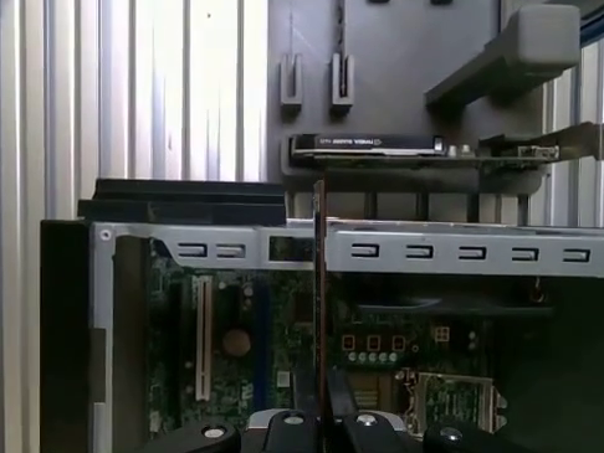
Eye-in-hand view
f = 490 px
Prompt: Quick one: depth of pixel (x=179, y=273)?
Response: Pixel (x=179, y=273) sits about 34.8 cm away.

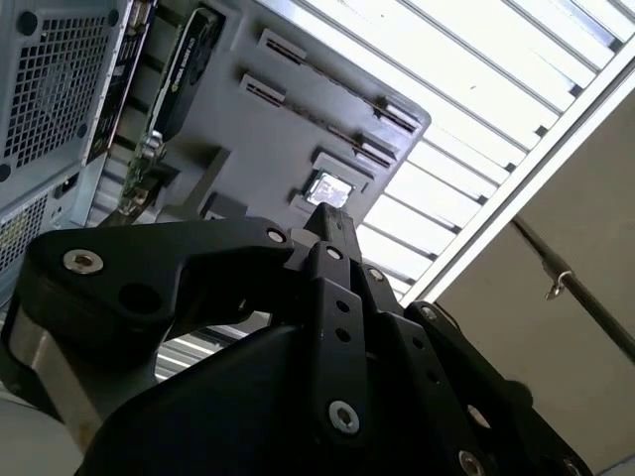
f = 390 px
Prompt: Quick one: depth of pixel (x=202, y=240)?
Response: Pixel (x=202, y=240) sits about 9.4 cm away.

